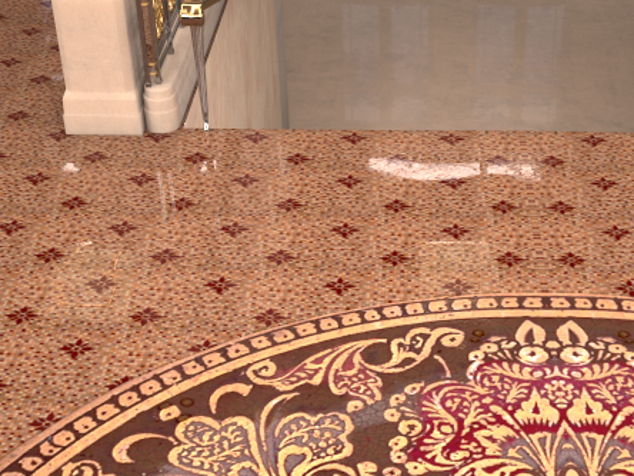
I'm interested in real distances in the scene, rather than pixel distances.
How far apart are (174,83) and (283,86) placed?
5946 millimetres

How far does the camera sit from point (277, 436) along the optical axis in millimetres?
5071

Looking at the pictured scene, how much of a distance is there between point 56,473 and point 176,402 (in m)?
0.61

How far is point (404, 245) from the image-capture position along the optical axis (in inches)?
250

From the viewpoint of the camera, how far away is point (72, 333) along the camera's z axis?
5763 mm

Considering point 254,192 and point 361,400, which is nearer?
point 361,400

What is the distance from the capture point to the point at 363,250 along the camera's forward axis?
6.32 meters

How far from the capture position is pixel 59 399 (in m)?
5.33

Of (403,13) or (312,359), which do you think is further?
(403,13)

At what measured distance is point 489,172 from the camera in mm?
7024

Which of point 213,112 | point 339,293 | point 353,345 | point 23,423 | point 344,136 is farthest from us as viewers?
point 213,112

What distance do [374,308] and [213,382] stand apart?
900 mm

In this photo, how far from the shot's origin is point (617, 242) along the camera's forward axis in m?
6.32

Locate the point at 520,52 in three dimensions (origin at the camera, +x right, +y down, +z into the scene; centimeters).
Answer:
(264, -238, 1650)

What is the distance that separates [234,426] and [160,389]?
0.43m

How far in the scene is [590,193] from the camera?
6.78 m

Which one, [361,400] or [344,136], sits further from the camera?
[344,136]

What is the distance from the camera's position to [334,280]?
6.08 metres

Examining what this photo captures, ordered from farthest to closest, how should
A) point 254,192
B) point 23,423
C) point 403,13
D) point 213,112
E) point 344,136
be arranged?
point 403,13, point 213,112, point 344,136, point 254,192, point 23,423

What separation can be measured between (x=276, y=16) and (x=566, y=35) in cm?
560

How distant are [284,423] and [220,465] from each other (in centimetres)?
35

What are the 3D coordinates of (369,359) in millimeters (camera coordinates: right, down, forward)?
(228, 532, 5517)

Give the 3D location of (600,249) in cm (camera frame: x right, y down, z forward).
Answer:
(142, 5, 626)
